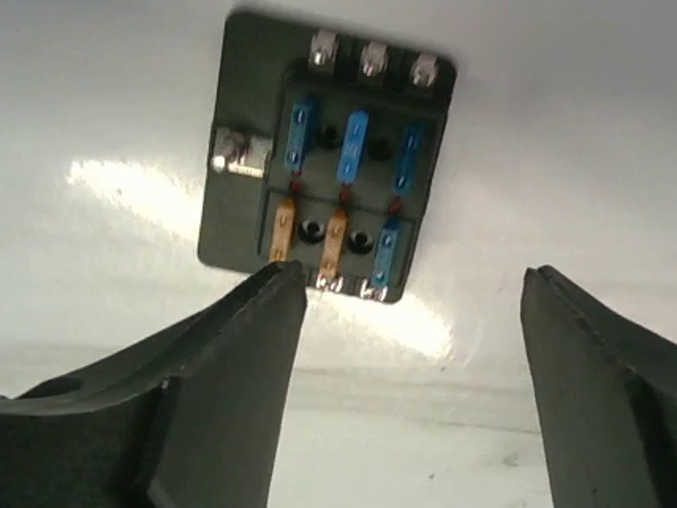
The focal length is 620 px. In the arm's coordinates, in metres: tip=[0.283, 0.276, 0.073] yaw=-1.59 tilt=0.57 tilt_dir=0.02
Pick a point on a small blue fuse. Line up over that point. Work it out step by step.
Small blue fuse: pixel (389, 233)
Where the gripper would land: (410, 213)
Offset right in the picture ≈ -0.006 m
Offset up in the picture ≈ -0.005 m
Picture right, in the arm's axes = (cos(yaw), sin(yaw)) = (cos(-1.59), sin(-1.59)) = (-0.019, -1.000)
Picture up, in the arm's axes = (-sin(yaw), cos(yaw)) = (1.000, -0.019)
Move = offset right × picture right + offset up × picture up = -0.006 × (-0.019, -1.000) + (-0.005) × (1.000, -0.019) = (-0.005, 0.006) m
New position = tip + move = (0.283, 0.276) + (-0.005, 0.006) = (0.278, 0.282) m
Length of the move = √((-0.005)² + 0.006²) = 0.008 m
Lined up already (within 0.02 m)? 0.008 < 0.02, so yes
